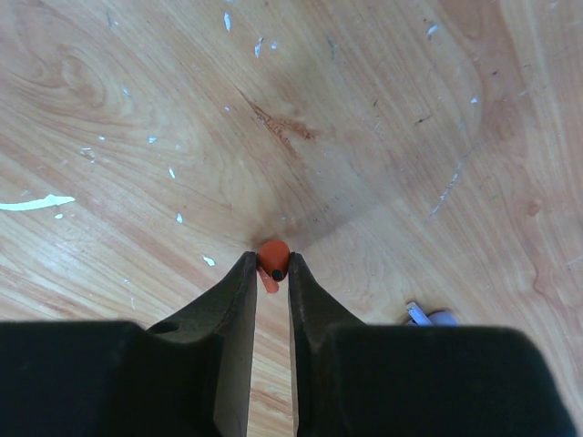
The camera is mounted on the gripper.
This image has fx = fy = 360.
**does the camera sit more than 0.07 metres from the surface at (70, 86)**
yep

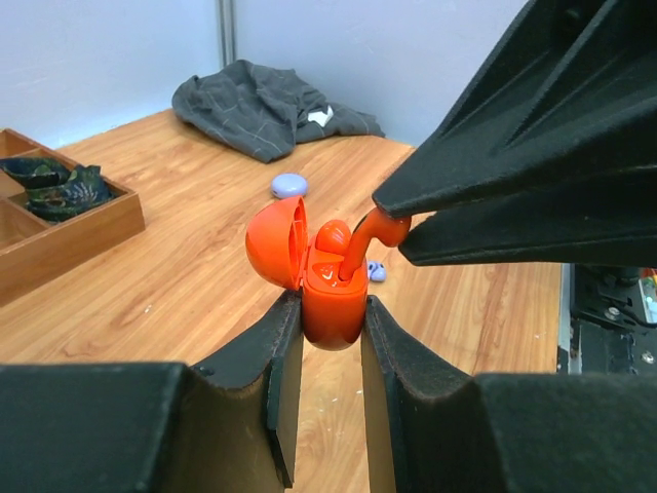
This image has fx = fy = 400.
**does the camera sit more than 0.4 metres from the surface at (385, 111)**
yep

